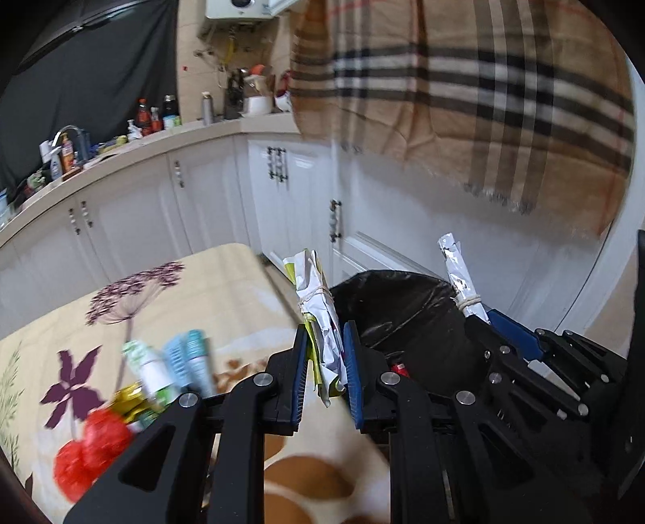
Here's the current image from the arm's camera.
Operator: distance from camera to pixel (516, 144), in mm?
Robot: 203 millimeters.
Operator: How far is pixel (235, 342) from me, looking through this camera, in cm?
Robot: 20.3 centimeters.
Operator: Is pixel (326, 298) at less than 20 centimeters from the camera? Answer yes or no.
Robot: Yes.
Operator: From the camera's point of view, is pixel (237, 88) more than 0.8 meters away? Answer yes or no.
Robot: Yes.
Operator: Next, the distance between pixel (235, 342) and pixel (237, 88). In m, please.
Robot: 1.382 meters.
